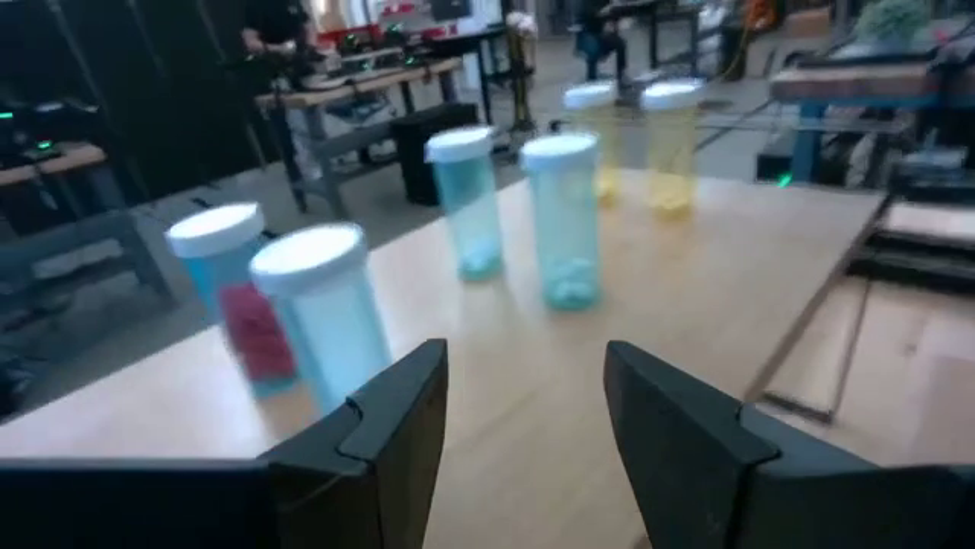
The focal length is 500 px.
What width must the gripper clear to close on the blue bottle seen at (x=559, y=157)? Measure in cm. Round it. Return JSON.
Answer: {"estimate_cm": 2}
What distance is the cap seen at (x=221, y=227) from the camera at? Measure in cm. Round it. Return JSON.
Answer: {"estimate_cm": 15}
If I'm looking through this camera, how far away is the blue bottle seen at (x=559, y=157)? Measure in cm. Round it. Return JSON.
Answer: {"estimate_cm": 16}
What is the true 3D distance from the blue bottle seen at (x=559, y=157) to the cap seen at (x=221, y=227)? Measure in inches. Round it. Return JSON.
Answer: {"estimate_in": 4}
